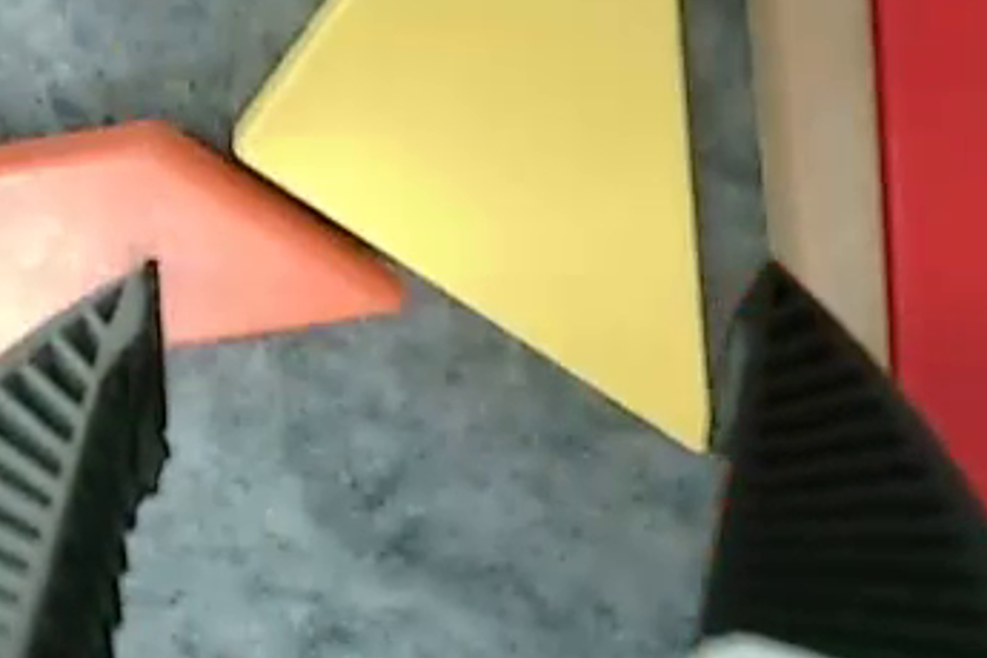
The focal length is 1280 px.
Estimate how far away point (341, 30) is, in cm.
13.6
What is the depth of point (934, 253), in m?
0.15
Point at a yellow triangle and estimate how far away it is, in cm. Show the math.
Position in the image: (476, 107)
Edge pixels: (294, 49), (676, 20)
Apparent span = √((676 - 294)² + (49 - 20)²) = 383 px
Physical span ≈ 4.1 cm
Depth = focal length × physical span / apparent span = 1280 × 4.1 / 383 = 13.7 cm
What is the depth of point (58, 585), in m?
0.09
